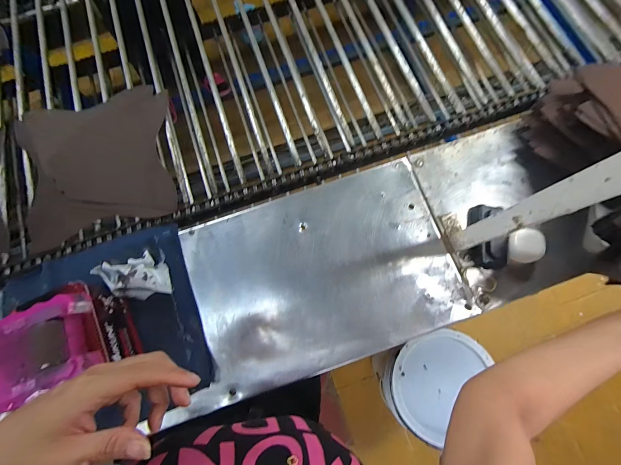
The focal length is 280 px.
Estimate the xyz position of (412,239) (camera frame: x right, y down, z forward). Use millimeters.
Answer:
(177, 11, 481)

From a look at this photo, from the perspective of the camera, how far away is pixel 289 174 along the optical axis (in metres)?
0.534

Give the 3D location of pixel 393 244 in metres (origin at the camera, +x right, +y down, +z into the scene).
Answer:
(0.144, 0.022, 0.480)

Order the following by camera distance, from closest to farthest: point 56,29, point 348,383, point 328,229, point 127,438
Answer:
point 127,438
point 328,229
point 56,29
point 348,383

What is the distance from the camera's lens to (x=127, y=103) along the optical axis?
2.033 feet

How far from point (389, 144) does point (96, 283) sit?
55.6 cm

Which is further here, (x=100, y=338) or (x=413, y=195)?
(x=413, y=195)

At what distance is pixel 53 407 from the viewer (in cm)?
19.0

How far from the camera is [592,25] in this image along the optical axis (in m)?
0.602

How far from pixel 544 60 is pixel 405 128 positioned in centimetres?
34.2

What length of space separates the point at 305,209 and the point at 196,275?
222 millimetres

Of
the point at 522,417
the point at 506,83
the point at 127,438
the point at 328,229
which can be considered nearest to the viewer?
the point at 127,438

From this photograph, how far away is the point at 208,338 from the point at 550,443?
1.428 meters

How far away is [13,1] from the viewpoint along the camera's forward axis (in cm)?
66.4

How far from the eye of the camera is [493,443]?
0.922 ft

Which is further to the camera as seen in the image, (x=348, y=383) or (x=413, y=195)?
(x=348, y=383)

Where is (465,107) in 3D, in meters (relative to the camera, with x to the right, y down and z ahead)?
(0.311, -0.251, 0.556)

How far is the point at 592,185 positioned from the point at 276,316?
41.6 cm

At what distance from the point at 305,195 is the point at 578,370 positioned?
0.451 meters

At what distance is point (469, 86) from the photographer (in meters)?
0.571

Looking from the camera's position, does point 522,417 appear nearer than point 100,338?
Yes

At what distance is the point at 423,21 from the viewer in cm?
61.4

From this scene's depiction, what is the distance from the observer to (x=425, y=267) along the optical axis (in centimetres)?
47.1
